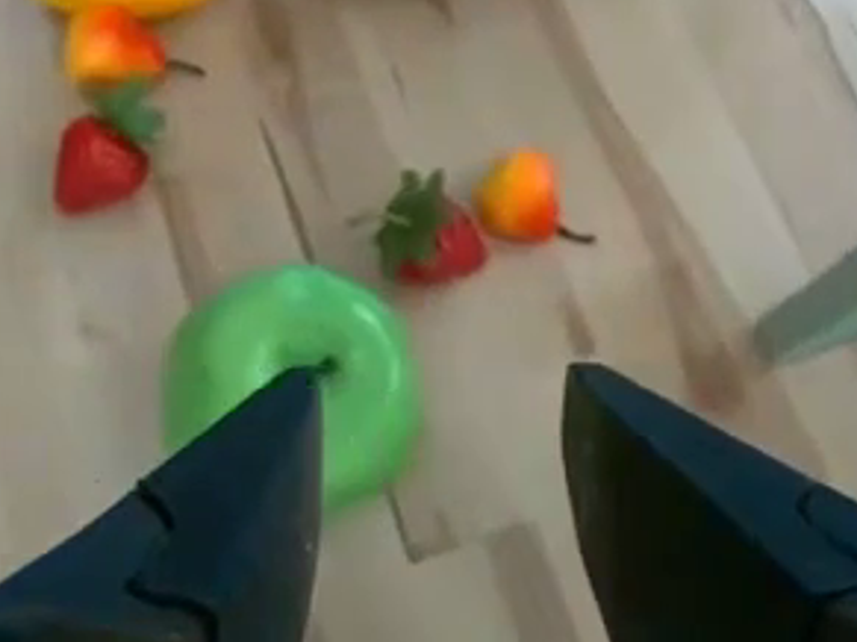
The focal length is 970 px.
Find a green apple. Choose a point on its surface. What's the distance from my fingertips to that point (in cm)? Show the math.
Where the fingertips would meet: at (466, 418), depth ~ 10.9 cm
Green apple: at (295, 316), depth ~ 26.7 cm
Forward = object depth - fingertip depth = 26.7 - 10.9 = 15.8 cm
Right of the fingertips ~ -3.2 cm
Down from the fingertips ~ -0.1 cm
Total distance = sqrt(forward**2 + right**2 + down**2) = sqrt(15.8**2 + (-3.2)**2 + (-0.1)**2) = 16.1 cm
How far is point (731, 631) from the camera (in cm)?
6.8
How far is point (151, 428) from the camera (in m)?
0.32
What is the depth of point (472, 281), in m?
0.34
